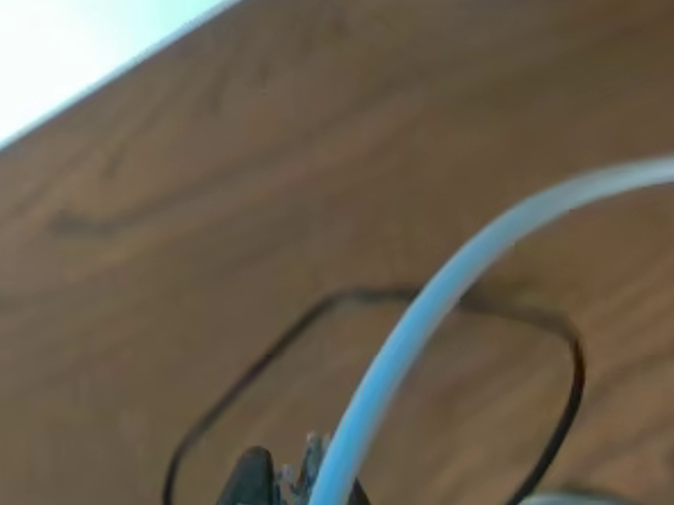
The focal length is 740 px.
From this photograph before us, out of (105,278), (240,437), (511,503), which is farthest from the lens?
(105,278)

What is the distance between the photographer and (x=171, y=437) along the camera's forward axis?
1.263 feet

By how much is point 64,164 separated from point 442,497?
29.1 centimetres

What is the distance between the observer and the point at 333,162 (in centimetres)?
41.9

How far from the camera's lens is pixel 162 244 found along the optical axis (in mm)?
419

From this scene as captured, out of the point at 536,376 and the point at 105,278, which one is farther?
the point at 105,278

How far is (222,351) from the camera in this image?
1.297 feet

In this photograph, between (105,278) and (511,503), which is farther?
(105,278)

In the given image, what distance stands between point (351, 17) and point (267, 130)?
87mm

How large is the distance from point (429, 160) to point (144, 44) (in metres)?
0.193

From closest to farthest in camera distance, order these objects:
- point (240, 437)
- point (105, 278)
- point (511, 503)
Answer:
point (511, 503) → point (240, 437) → point (105, 278)

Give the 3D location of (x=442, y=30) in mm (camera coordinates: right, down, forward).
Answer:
(60, -128, 434)

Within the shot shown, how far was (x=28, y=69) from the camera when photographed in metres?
0.418

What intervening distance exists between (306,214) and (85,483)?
18.8 cm

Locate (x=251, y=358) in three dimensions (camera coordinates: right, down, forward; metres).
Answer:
(-0.046, 0.056, 0.392)

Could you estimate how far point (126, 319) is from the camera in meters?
0.409

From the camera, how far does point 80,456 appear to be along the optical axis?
389 mm

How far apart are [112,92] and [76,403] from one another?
0.638 ft

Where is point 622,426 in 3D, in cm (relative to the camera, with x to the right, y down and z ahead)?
(13.2, 8.1, 35.7)

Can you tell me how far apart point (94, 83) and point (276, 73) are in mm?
118

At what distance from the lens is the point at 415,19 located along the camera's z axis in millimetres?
440

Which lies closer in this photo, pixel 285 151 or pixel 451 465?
pixel 451 465

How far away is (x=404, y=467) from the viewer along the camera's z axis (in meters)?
0.364
